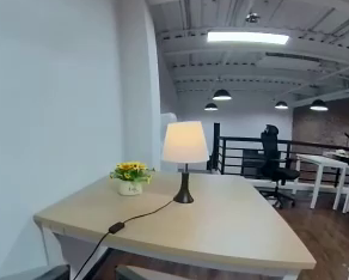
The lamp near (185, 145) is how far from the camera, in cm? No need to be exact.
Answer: 80
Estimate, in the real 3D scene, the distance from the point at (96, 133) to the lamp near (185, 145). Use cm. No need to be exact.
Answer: 65
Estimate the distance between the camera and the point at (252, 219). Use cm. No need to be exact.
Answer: 69
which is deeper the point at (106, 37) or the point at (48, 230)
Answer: point at (106, 37)
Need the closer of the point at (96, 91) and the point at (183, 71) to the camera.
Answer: point at (96, 91)
